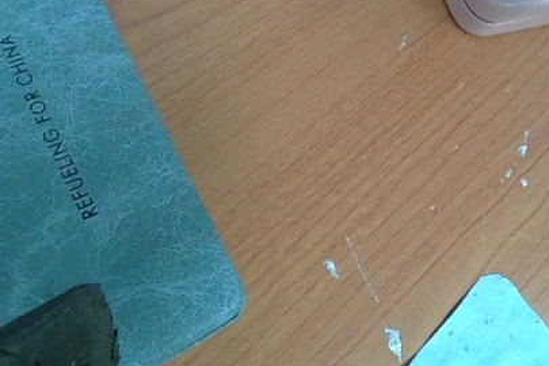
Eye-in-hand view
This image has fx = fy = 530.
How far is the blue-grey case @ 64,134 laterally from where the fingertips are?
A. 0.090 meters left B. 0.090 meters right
A.
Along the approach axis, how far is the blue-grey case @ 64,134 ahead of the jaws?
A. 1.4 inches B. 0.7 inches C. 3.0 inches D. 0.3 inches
C.
